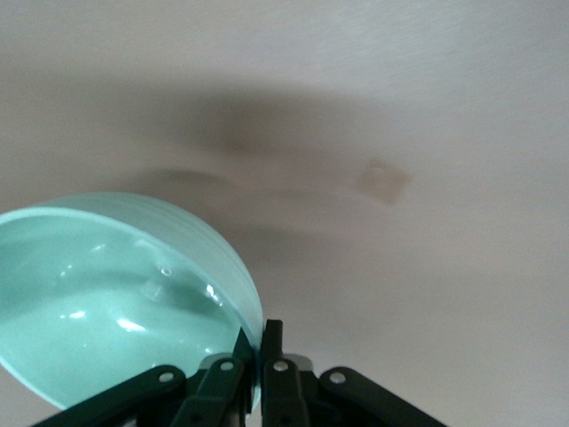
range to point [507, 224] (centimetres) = 22.5
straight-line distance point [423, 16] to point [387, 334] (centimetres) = 21.7
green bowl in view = yes
